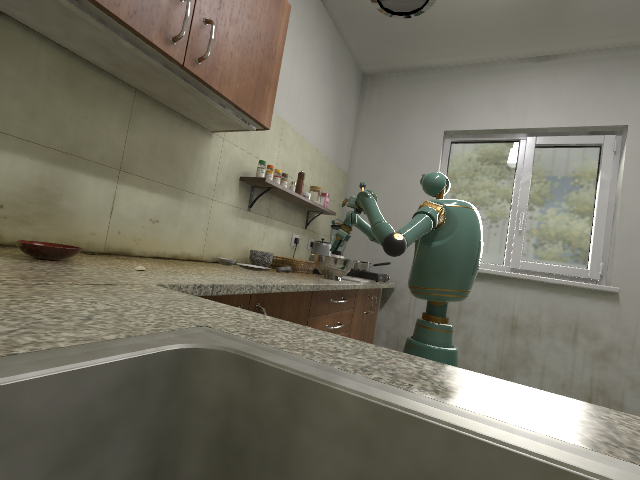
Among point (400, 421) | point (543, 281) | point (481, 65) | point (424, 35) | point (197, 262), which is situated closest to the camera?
point (400, 421)

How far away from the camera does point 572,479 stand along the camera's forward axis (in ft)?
0.66

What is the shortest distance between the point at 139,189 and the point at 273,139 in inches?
35.38

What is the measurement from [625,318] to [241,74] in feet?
8.47

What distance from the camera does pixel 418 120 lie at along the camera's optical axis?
274.3 centimetres

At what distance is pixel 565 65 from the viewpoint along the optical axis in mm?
2326

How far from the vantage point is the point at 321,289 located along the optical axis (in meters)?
1.39

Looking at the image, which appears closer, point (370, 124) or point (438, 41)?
point (438, 41)

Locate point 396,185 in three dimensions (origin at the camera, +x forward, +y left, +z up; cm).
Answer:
(275.8, -64.9, 46.3)

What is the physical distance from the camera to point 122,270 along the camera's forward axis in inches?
31.07

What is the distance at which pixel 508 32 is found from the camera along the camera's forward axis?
2.23 meters

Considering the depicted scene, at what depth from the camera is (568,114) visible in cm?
228.2

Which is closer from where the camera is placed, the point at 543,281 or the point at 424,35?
the point at 543,281

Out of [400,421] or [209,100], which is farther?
[209,100]

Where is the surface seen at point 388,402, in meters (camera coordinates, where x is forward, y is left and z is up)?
(0.255, -0.054, -0.128)

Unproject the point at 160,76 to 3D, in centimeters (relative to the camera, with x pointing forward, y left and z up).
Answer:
(104.4, 51.2, 52.5)

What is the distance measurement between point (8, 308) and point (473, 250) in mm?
1518

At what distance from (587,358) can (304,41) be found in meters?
2.73

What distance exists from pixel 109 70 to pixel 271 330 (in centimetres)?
111.0

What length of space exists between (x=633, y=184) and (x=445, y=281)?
1.66 metres

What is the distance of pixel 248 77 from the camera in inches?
47.50

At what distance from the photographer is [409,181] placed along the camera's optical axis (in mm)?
2713

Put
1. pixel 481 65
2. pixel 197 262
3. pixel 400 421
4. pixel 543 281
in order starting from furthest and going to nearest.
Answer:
pixel 481 65 → pixel 543 281 → pixel 197 262 → pixel 400 421
